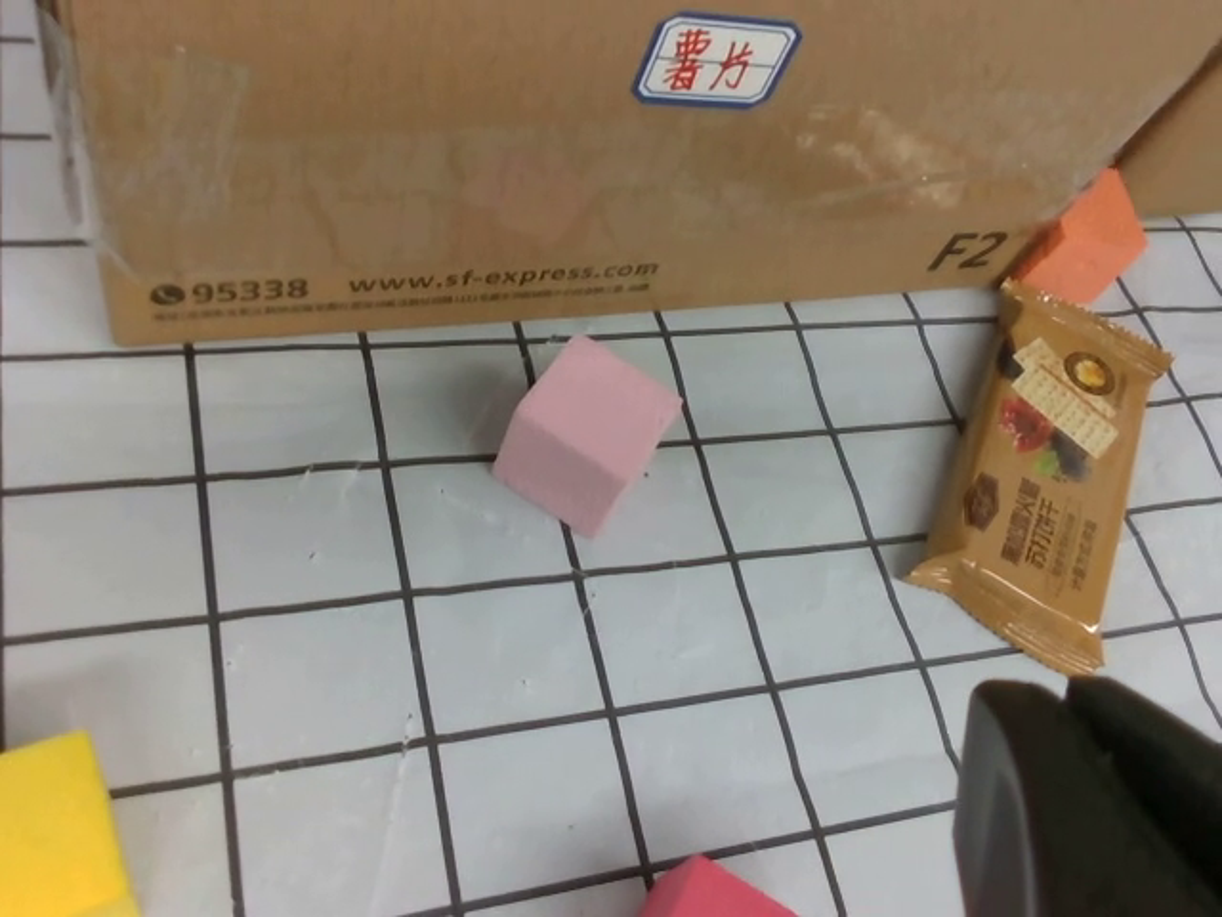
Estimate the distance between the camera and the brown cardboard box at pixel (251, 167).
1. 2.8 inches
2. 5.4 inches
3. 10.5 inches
3
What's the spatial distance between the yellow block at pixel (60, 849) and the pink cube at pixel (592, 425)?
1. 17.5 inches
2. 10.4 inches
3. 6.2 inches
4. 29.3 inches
3
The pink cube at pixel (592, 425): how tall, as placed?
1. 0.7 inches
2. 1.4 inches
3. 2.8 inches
2
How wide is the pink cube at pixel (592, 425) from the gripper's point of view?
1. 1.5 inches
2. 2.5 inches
1
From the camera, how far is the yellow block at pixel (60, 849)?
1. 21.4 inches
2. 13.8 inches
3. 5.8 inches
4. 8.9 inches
4
